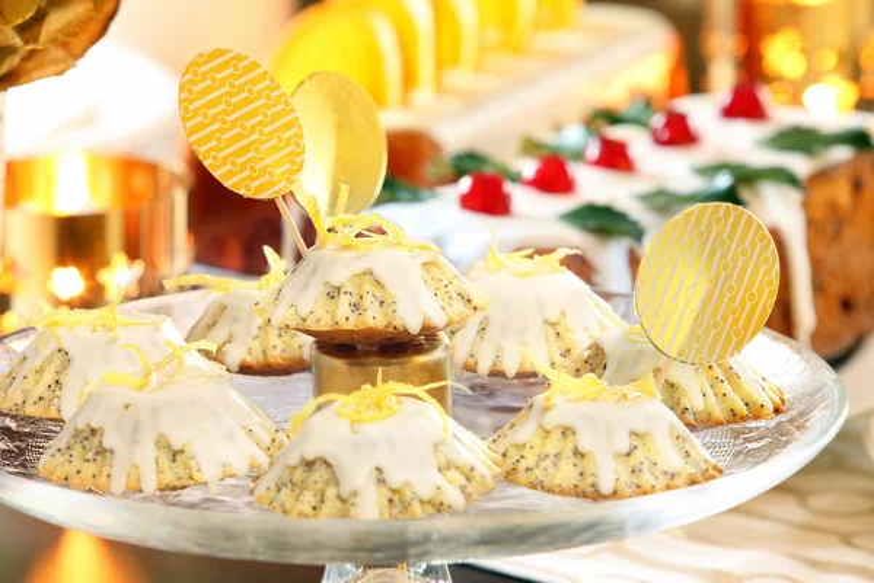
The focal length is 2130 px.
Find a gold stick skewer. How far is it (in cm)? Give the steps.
Position in the image: (292, 226)
Endpoints: (277, 197), (305, 255)
Apparent size = sqrt((305 - 277)**2 + (255 - 197)**2) = 64 px
True size ~ 2.1 cm
Depth = focal length * true size / apparent size = 2130 * 2.1 / 64 = 69.9 cm
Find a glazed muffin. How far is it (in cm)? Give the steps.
Position in the image: (376, 458)
Endpoints: (271, 467), (490, 452)
Apparent size = sqrt((490 - 271)**2 + (467 - 452)**2) = 220 px
True size ~ 6.6 cm
Depth = focal length * true size / apparent size = 2130 * 6.6 / 220 = 63.9 cm
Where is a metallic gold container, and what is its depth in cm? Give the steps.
Position in the image: (386, 360)
Endpoints: (313, 368), (450, 366)
Apparent size = sqrt((450 - 313)**2 + (368 - 366)**2) = 137 px
True size ~ 4.5 cm
Depth = focal length * true size / apparent size = 2130 * 4.5 / 137 = 70.0 cm
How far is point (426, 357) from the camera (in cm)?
70.5
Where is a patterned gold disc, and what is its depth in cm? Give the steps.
Position in the image: (707, 283)
Endpoints: (672, 357), (742, 207)
Apparent size = sqrt((742 - 672)**2 + (357 - 207)**2) = 166 px
True size ~ 5.2 cm
Depth = focal length * true size / apparent size = 2130 * 5.2 / 166 = 66.7 cm
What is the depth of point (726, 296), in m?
0.672
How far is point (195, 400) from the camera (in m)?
0.673
